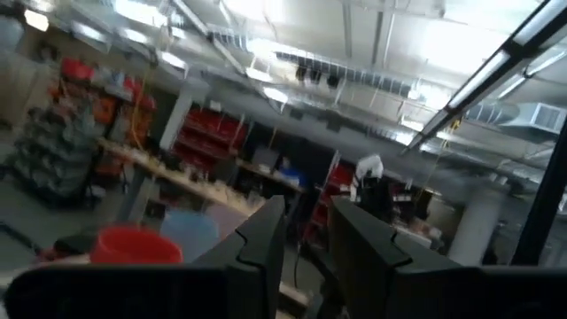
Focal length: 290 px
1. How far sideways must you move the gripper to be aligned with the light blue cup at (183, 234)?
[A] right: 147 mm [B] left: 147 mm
B
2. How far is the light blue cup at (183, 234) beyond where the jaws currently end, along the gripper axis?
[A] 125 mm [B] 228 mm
B
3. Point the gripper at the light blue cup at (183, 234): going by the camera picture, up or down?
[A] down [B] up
A
